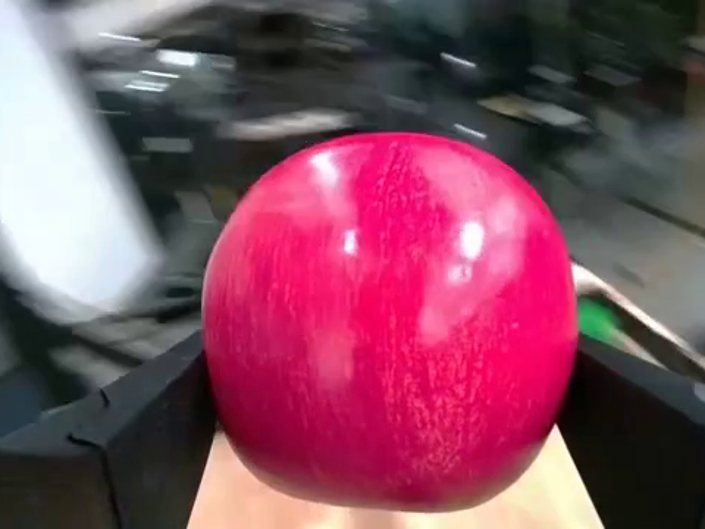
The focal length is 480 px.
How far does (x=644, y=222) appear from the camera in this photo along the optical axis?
261.2cm

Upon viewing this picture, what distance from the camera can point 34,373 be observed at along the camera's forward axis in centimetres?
58.3

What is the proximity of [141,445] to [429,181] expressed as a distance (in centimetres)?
6.1

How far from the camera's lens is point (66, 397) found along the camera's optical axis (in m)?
0.605

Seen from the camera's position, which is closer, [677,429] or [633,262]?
[677,429]

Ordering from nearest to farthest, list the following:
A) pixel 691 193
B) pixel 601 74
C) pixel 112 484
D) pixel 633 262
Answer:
pixel 112 484 → pixel 601 74 → pixel 633 262 → pixel 691 193

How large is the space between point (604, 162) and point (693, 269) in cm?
144.8

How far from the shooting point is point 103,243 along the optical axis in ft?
10.220

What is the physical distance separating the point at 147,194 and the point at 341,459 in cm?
375.1

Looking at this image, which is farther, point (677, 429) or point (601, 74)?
point (601, 74)

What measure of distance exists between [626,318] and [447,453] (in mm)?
625

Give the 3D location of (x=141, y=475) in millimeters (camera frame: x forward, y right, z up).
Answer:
(69, -31, -31)

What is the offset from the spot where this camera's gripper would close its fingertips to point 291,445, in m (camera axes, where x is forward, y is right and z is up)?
(-0.028, -0.018, -0.013)

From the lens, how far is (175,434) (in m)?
0.080

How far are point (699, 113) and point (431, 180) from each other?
13.547 feet

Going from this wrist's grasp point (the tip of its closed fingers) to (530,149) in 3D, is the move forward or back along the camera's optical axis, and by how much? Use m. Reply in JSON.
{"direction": "forward", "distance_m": 2.396}

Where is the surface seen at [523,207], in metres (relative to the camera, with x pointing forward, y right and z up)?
(0.085, 0.030, 0.010)

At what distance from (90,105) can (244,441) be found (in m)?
3.671

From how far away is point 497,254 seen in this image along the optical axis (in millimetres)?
78

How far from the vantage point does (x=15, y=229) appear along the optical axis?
256.6 cm

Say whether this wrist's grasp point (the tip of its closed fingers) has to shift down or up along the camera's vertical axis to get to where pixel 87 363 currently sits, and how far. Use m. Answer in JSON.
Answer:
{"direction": "down", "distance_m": 0.107}

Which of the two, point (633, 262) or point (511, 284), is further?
point (633, 262)

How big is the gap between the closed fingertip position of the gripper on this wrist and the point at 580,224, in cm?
301.5

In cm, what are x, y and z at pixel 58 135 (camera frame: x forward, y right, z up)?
(290.1, -184.0, 80.3)

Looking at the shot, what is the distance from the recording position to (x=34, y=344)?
572mm

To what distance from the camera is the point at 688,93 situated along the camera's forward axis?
2.091m

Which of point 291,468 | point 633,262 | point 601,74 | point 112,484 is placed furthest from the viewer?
point 633,262
